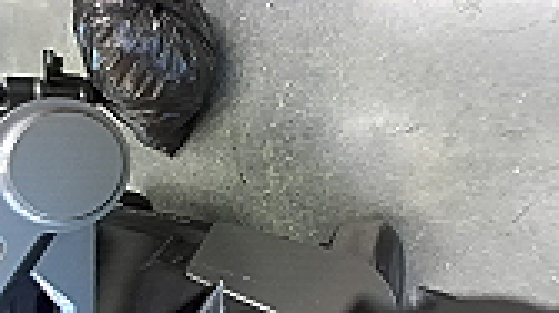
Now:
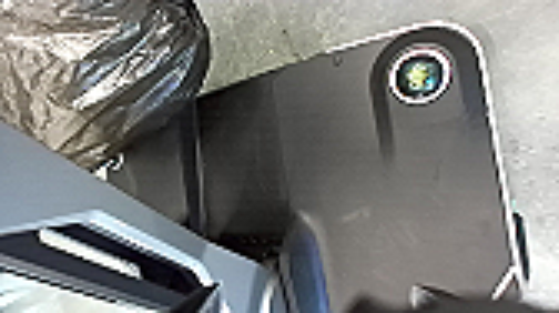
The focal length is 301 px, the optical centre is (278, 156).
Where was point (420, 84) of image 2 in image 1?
out of view
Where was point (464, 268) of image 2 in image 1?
out of view
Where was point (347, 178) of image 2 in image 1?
out of view
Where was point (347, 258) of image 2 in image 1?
out of view
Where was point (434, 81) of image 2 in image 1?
out of view
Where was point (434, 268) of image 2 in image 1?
out of view
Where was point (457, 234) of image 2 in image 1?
out of view
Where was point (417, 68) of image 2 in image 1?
out of view
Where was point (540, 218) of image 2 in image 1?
out of view
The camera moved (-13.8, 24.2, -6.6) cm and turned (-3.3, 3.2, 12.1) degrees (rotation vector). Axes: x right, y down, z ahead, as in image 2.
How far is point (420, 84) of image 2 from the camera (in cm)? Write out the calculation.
Same point in image 1: out of view, so can't triangulate
Depth by eye: about 28.8 cm
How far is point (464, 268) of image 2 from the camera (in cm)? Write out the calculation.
Same point in image 1: out of view, so can't triangulate
Depth by eye: about 29.2 cm
